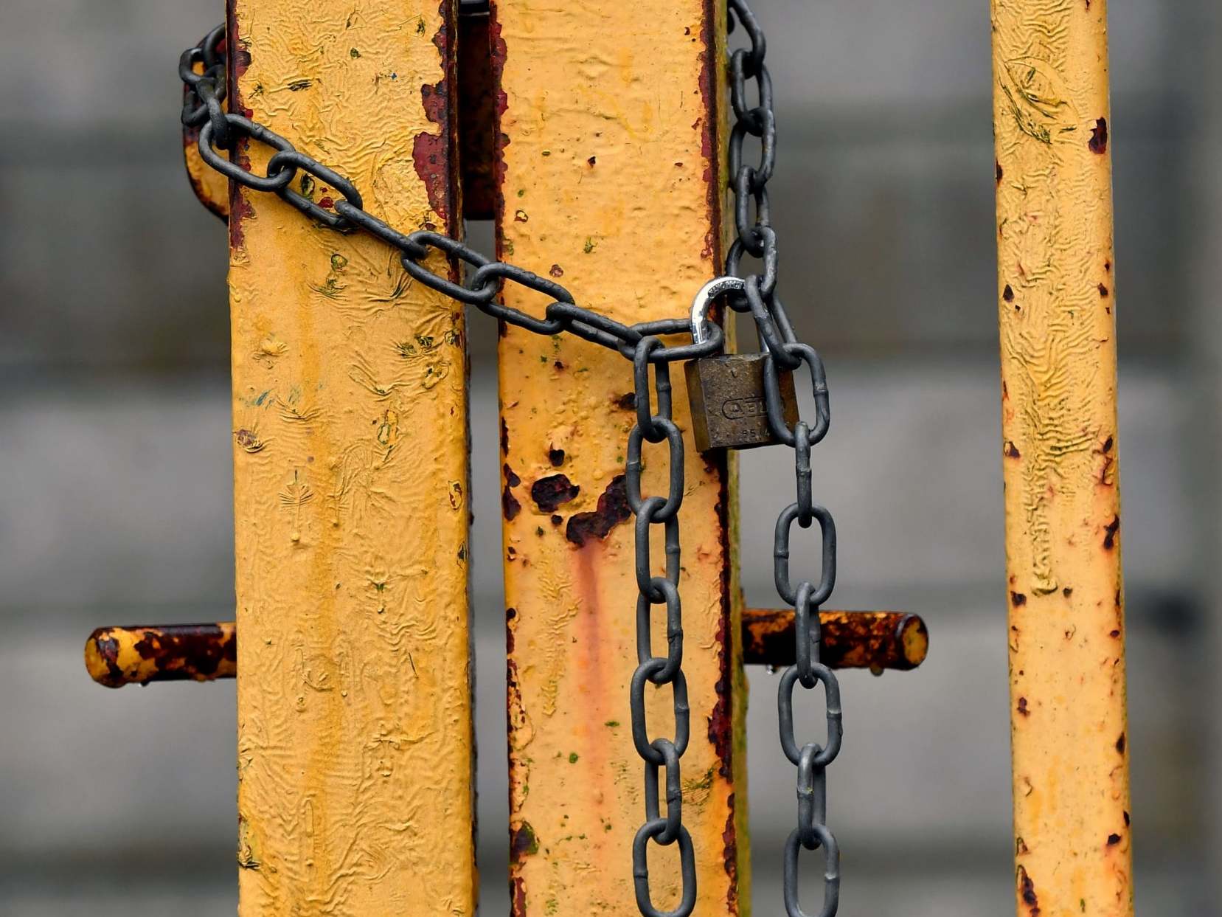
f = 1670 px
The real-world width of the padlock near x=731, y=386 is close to 41 millimetres.
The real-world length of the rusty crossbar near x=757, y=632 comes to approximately 349 millimetres.
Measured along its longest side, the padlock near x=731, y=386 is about 64 millimetres.
